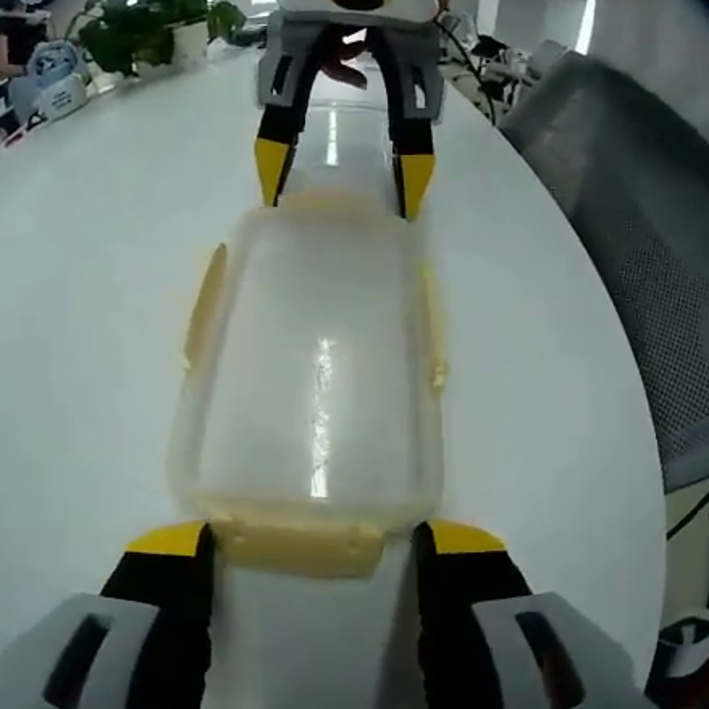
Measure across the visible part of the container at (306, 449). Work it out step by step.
Actual size ≈ 11.9 cm
Opposite edges: (186, 377), (441, 387)
Size in pixels = √((441 − 186)² + (387 − 377)²) = 255 px
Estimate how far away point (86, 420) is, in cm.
13.9
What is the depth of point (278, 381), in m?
0.151
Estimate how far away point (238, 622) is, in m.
0.103
